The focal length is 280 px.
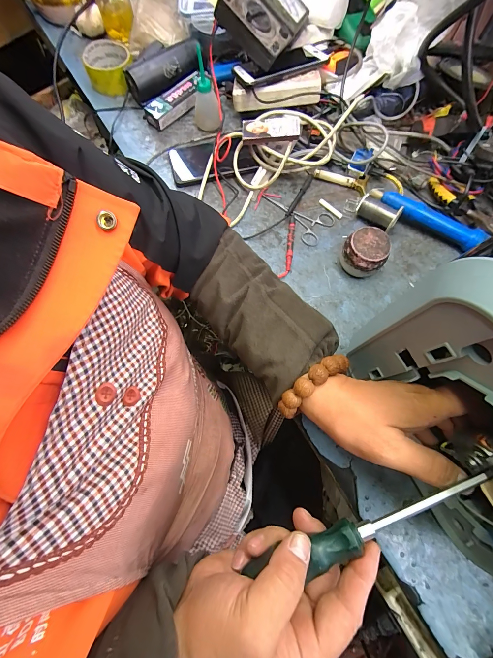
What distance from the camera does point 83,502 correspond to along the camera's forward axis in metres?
0.186

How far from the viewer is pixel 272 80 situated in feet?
1.570

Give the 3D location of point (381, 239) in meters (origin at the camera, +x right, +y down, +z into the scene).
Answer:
(0.190, -0.126, 0.401)

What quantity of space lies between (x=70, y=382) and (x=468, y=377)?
264mm

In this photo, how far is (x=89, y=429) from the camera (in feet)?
0.621

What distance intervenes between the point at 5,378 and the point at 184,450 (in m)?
0.172

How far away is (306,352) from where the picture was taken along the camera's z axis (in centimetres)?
27.1

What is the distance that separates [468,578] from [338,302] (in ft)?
1.176

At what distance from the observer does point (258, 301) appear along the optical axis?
0.300 meters

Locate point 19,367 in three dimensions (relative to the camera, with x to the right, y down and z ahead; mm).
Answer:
(-111, 19, 139)

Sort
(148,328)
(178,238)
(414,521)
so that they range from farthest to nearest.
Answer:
1. (414,521)
2. (178,238)
3. (148,328)

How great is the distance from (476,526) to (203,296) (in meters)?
0.358

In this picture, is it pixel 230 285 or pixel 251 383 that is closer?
pixel 230 285

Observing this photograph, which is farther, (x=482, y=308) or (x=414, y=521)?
(x=414, y=521)

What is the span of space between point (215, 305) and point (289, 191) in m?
0.291

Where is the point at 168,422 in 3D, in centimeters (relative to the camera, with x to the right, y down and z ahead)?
(-7.1, 8.5, 26.0)

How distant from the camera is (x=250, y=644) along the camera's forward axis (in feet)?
0.559

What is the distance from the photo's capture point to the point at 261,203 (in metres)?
0.486

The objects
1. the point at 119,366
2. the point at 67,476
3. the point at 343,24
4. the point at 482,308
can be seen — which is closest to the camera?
the point at 482,308

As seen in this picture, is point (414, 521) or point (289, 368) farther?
point (414, 521)

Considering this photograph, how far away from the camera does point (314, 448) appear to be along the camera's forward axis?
1.226ft

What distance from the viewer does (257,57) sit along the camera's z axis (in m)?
0.461

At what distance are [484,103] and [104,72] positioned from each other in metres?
0.720
